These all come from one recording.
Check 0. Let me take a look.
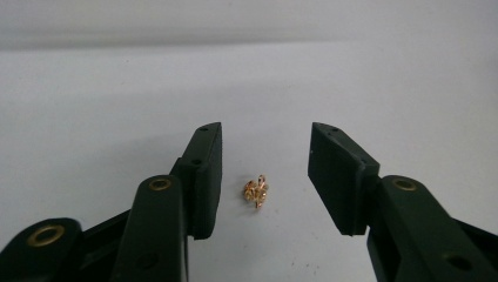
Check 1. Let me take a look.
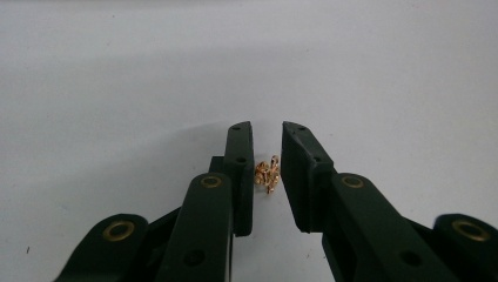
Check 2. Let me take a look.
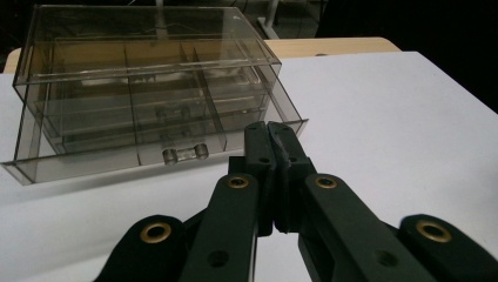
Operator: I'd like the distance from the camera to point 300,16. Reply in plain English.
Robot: The distance between the camera and point 300,16 comes out to 80.1 inches.
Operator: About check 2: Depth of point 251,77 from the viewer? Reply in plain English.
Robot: In camera coordinates, point 251,77 has a depth of 11.0 inches.
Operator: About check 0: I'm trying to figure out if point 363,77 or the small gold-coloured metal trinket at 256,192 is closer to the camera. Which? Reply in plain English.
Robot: In the depth comparison of point 363,77 and the small gold-coloured metal trinket at 256,192, the closer one is the small gold-coloured metal trinket at 256,192.
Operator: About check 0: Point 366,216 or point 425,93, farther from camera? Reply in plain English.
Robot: Comparing point 425,93 and point 366,216, the more distant object is point 425,93.
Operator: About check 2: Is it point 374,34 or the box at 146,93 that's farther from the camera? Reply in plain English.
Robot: Looking at point 374,34 and the box at 146,93, the one further back is point 374,34.
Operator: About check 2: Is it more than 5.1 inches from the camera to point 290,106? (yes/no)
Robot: yes
